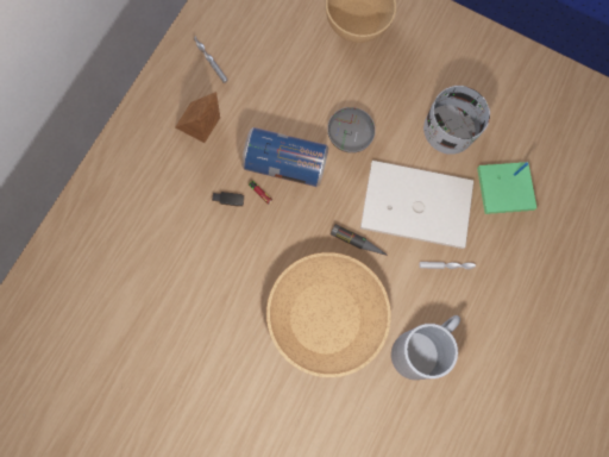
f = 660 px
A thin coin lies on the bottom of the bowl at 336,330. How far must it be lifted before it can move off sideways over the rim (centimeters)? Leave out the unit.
6
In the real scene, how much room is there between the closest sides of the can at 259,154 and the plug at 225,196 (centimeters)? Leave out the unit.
4
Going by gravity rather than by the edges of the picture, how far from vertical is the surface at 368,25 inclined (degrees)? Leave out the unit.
90
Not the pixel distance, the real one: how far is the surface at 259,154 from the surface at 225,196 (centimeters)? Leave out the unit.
9
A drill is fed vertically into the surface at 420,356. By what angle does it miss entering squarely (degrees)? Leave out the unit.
0
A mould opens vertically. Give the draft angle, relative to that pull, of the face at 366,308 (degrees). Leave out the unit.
36
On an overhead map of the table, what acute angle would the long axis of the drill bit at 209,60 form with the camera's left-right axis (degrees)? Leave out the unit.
55
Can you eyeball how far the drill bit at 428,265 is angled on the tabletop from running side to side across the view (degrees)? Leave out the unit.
1
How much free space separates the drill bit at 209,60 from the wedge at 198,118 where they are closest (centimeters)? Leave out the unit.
5
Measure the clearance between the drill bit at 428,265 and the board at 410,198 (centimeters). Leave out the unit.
2
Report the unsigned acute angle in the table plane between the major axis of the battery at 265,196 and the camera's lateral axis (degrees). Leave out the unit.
45
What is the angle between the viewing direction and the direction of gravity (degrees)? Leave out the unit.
15
